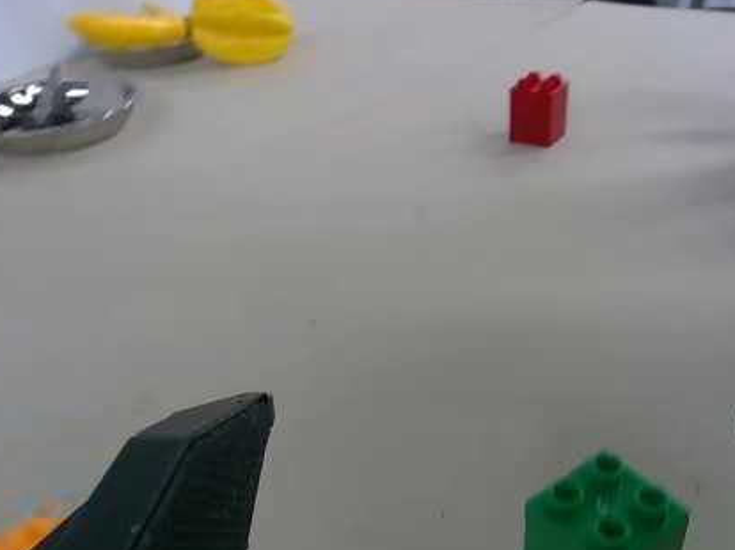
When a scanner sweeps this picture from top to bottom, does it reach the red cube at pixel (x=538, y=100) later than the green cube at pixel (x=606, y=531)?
No
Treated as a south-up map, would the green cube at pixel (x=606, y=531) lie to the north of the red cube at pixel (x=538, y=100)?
Yes
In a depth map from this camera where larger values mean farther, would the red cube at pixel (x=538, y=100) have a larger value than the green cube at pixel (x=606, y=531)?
Yes
